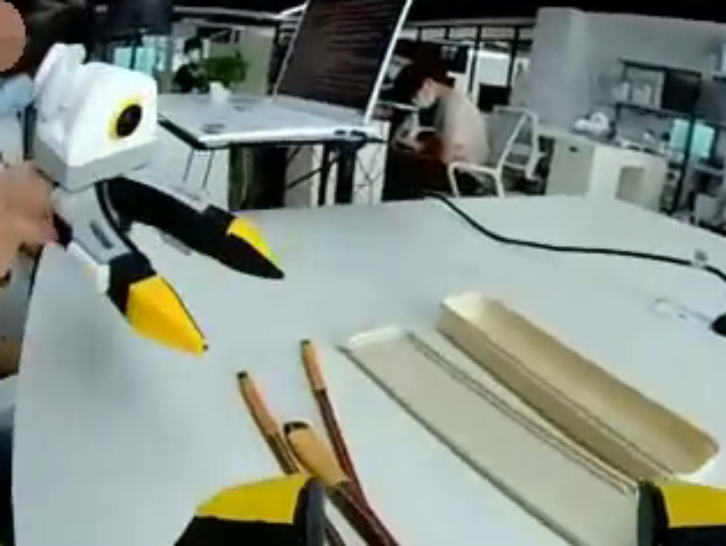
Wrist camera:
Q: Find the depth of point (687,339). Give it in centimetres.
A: Somewhere near 38.4 cm.
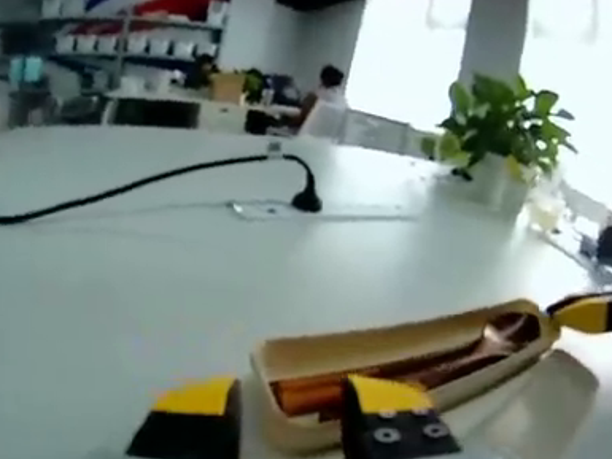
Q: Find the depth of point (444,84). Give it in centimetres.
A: Somewhere near 272.2 cm.
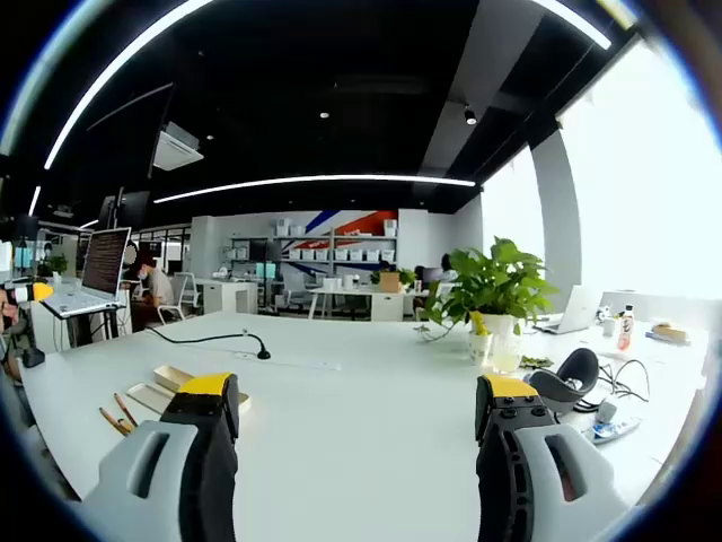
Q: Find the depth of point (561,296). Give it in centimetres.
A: Somewhere near 178.5 cm.
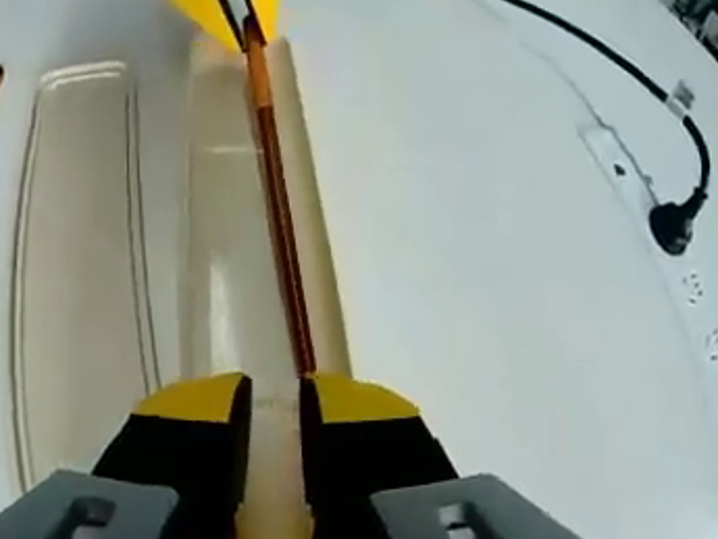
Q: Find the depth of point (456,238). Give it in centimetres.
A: Somewhere near 19.6 cm.
